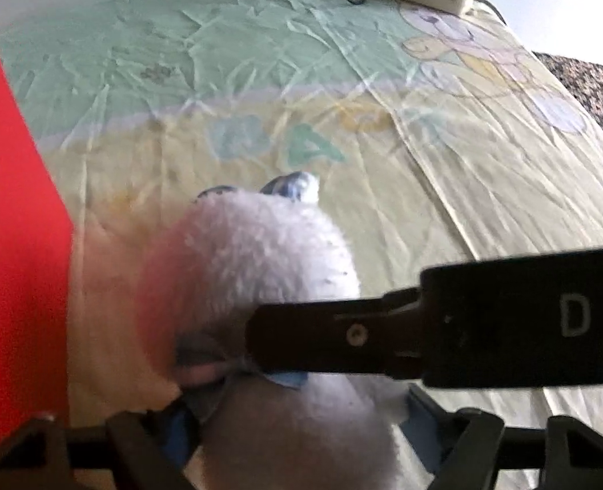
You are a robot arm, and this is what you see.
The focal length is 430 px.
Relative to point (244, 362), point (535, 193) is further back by 14.7 cm.
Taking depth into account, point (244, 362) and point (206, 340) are 1.1 cm apart.
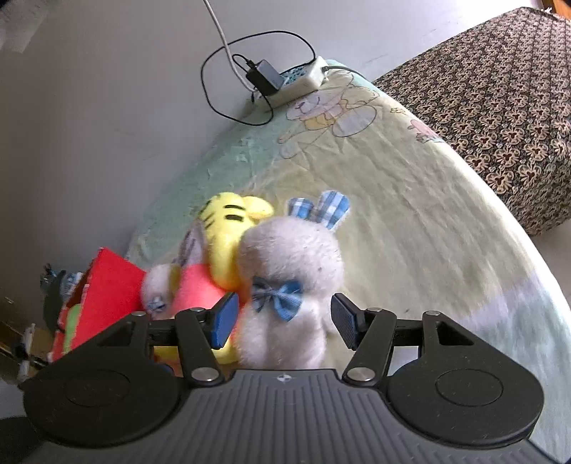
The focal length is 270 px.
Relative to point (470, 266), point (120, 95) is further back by 35.9 cm.
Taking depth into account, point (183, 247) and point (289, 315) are 13.4 cm apart.
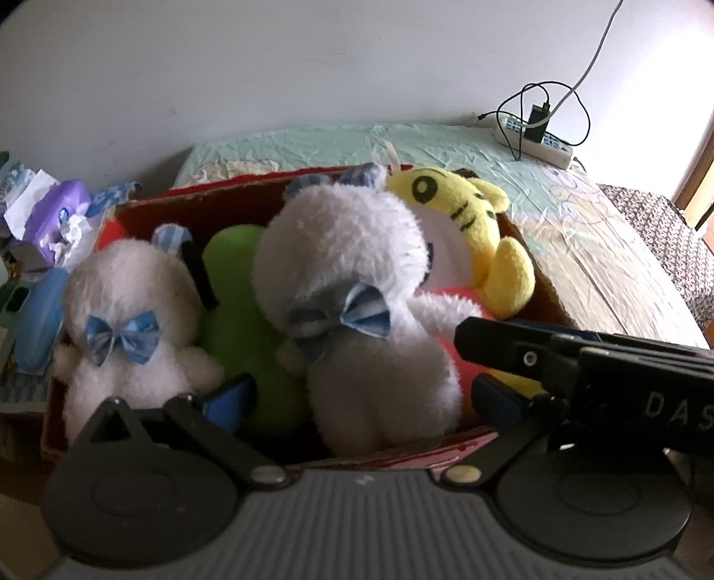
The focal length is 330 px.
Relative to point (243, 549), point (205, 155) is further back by 44.3 cm.
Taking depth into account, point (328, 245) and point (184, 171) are 47.3 cm apart.
